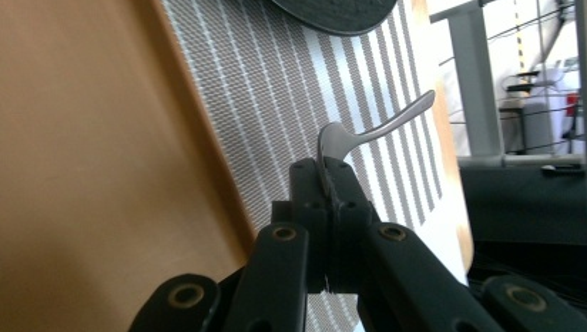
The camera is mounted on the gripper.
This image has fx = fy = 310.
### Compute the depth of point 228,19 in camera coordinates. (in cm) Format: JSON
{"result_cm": 14}

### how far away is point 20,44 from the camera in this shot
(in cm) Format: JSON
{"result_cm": 9}

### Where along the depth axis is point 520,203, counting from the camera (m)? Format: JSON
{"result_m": 1.49}

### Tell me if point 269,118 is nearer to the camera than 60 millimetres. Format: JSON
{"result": false}

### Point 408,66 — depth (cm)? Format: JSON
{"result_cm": 25}

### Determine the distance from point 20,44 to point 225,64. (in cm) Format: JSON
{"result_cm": 7}

